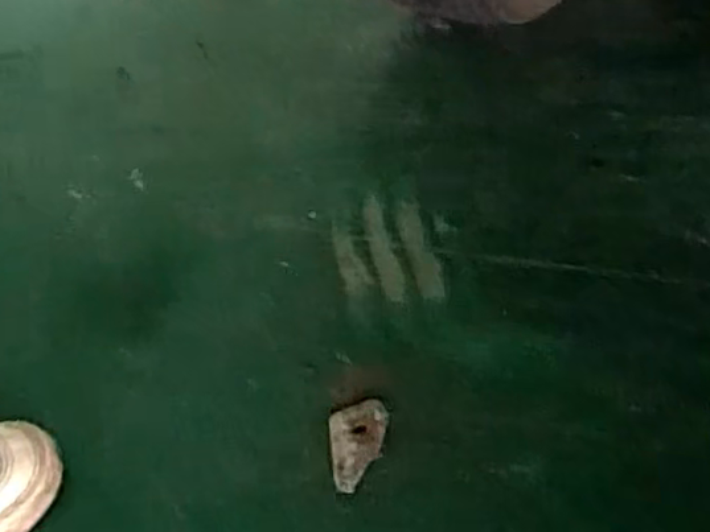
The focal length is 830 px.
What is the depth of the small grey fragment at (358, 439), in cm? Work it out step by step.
Edge pixels: (349, 405), (354, 493)
Actual size ≈ 6.6 cm
Apparent size = √((354 − 349)² + (493 − 405)²) = 88 px
Depth = focal length × actual size / apparent size = 830 × 6.6 / 88 = 62.2 cm
